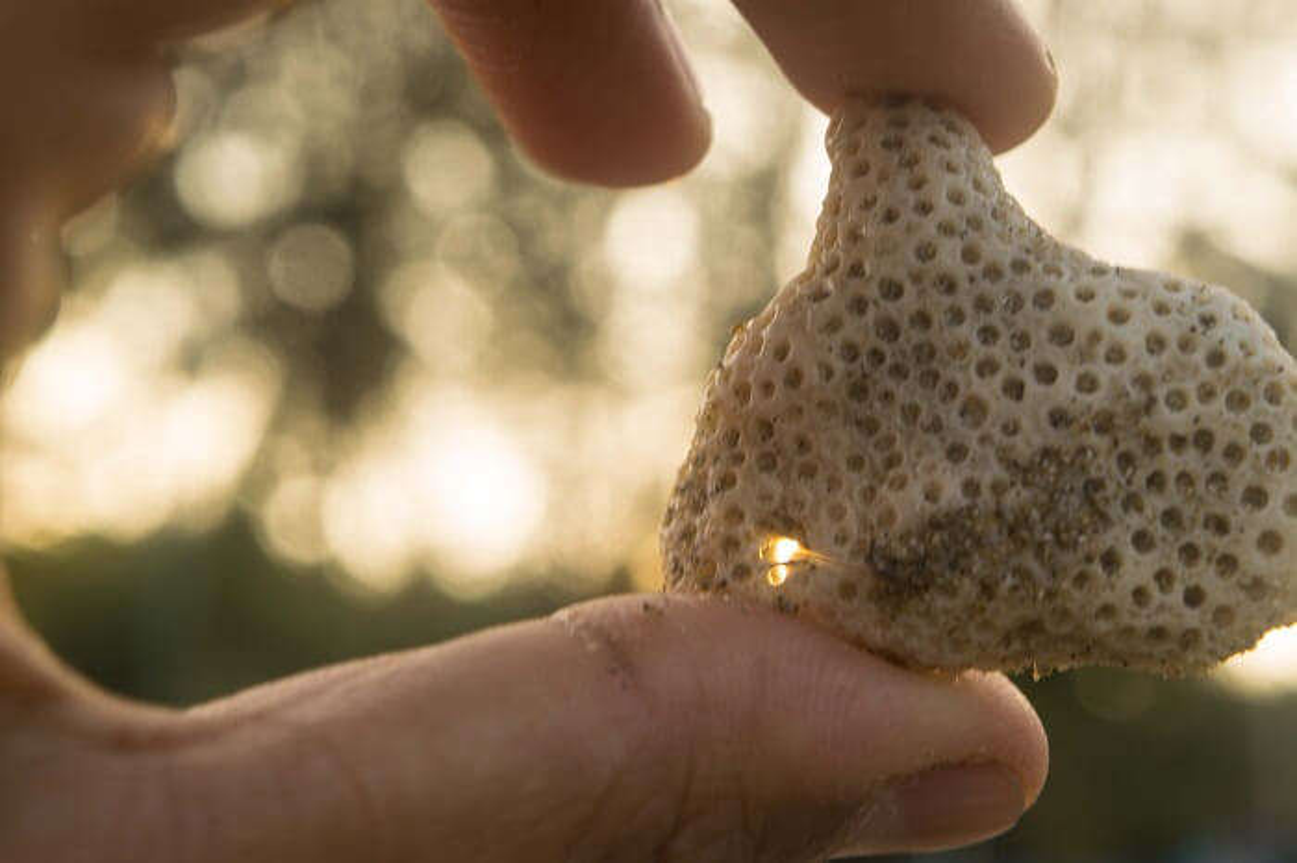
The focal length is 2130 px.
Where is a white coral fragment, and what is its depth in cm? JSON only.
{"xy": [990, 434], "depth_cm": 15.9}
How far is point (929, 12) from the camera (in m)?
0.17
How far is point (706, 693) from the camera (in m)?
0.14
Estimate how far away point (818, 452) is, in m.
0.16
